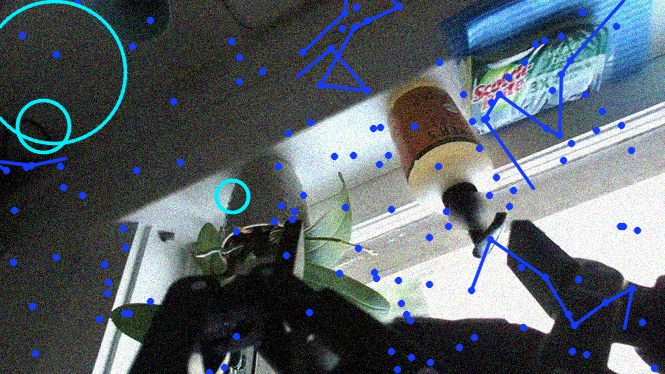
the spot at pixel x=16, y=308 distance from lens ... 47cm.
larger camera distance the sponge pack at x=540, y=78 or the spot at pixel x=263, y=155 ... The spot at pixel x=263, y=155.
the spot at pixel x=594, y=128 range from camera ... 37cm.
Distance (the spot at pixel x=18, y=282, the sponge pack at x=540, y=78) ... 67cm.
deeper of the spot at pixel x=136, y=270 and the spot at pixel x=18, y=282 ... The spot at pixel x=18, y=282.
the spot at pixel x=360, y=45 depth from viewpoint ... 44cm.
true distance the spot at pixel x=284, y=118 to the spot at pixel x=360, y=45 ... 13cm.
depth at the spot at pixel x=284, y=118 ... 40cm.
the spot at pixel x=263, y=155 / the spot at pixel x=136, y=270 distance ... 19cm.
